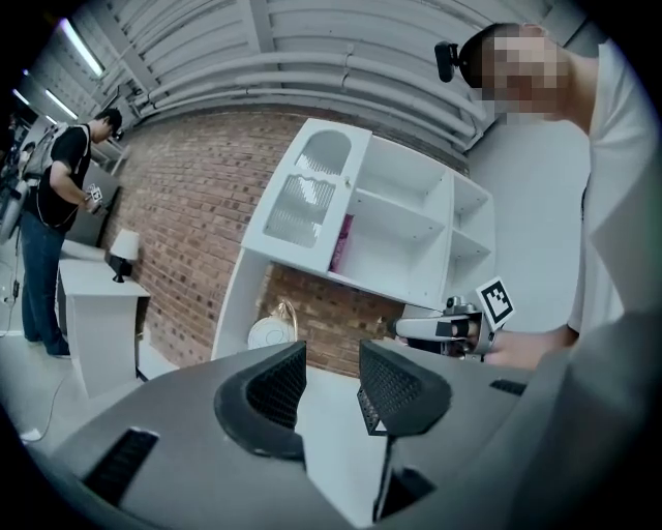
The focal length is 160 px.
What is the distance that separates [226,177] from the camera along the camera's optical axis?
2.823 feet

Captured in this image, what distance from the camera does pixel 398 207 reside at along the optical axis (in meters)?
0.542

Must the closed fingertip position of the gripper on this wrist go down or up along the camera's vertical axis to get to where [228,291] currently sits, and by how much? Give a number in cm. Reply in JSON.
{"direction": "down", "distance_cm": 3.5}

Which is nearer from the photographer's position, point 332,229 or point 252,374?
point 252,374

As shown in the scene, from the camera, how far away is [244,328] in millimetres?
641

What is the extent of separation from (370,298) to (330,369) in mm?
436

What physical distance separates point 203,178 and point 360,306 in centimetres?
137.0

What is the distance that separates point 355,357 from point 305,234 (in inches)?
26.83

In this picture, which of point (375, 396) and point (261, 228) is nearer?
point (375, 396)

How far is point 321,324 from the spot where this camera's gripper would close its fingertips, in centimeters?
71.2

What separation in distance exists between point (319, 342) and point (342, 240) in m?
0.534

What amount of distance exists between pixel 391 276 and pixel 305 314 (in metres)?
0.471

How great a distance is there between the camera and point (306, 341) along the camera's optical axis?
0.759m

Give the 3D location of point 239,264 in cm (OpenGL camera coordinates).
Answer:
(-31.1, 0.3, -48.5)

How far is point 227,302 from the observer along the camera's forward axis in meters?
0.464

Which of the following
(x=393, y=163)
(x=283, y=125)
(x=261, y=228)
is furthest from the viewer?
(x=283, y=125)

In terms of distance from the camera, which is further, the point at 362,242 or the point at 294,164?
the point at 362,242

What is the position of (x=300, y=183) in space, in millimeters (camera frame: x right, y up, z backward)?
(-113, 298, -526)

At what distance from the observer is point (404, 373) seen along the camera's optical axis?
6.1 cm

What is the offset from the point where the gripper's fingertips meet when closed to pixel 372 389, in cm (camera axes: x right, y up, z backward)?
(2.0, -2.9, 2.4)

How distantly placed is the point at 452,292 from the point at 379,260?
1.522 feet

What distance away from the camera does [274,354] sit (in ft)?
0.293

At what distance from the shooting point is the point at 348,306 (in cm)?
79.0

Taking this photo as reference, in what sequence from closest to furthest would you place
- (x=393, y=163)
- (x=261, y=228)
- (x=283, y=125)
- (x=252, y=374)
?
(x=252, y=374)
(x=261, y=228)
(x=393, y=163)
(x=283, y=125)

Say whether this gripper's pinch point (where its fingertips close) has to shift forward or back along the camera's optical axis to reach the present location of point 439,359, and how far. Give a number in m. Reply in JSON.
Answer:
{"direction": "back", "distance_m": 0.046}

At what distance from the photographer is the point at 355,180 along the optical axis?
518 mm

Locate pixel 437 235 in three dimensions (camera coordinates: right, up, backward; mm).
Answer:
(444, 125, -579)
